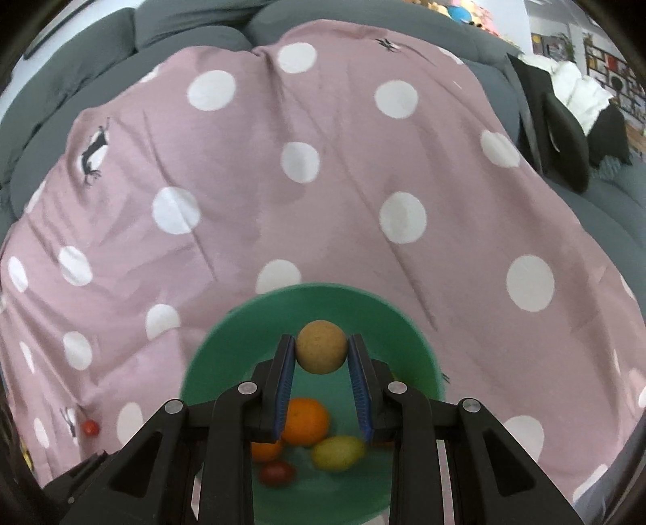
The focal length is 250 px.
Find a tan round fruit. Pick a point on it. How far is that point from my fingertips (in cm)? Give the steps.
Where the fingertips would meet: at (324, 345), depth ≈ 12.9 cm
Tan round fruit: at (321, 343), depth ≈ 11.3 cm
Ahead = object depth − fingertip depth = 11.3 − 12.9 = -1.6 cm
Right of the fingertips ≈ -0.1 cm
Down from the fingertips ≈ -0.6 cm
Distance = √(ahead² + right² + down²) = √((-1.6)² + (-0.1)² + (-0.6)²) = 1.7 cm
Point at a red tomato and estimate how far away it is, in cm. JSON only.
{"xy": [274, 473], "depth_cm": 16.1}
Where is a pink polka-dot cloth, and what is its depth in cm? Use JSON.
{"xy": [346, 154], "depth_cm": 33.3}
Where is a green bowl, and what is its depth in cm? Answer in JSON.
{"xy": [245, 338], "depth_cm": 23.4}
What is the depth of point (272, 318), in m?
0.24
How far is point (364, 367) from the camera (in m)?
0.09
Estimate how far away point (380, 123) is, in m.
0.31
